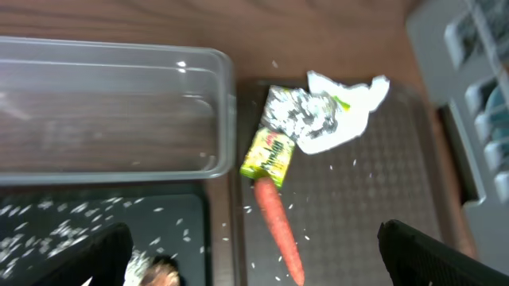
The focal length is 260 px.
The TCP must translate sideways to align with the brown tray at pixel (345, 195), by 12.0 centimeters right.
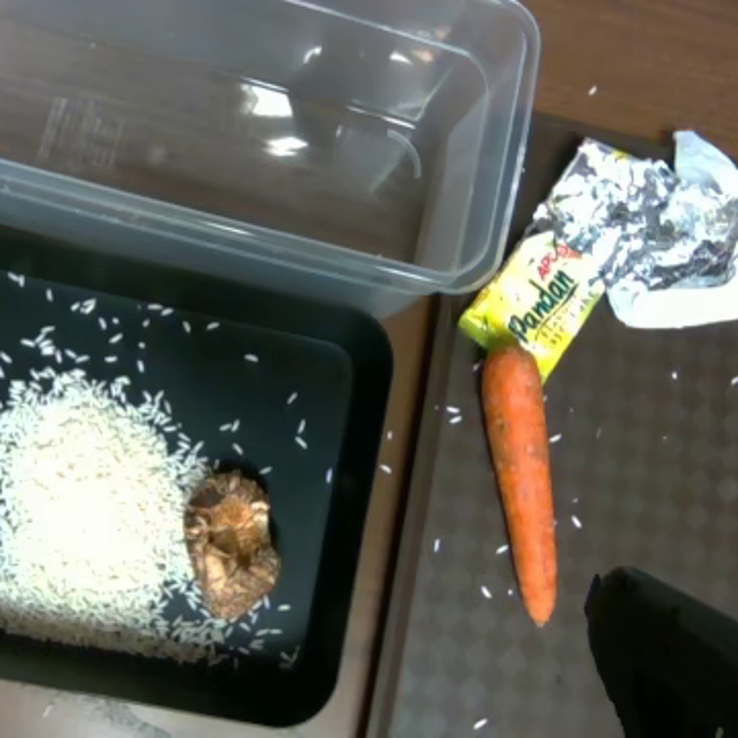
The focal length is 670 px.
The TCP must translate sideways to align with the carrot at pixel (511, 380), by 11.3 centimeters right.
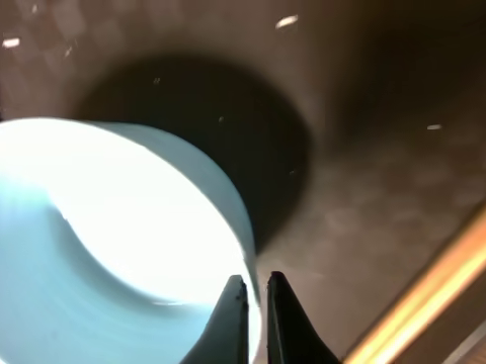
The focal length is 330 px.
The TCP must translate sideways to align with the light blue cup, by 7.8 centimeters left.
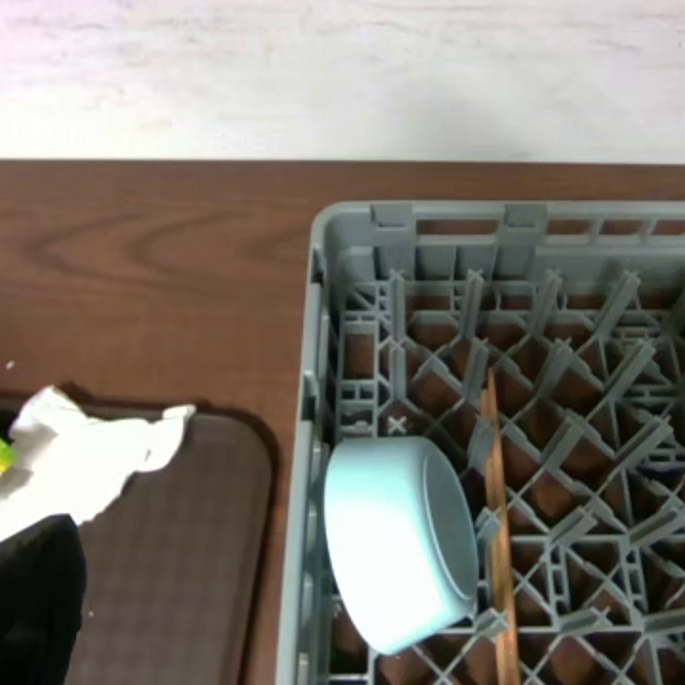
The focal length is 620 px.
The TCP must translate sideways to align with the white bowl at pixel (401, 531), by 0.5 centimeters left.
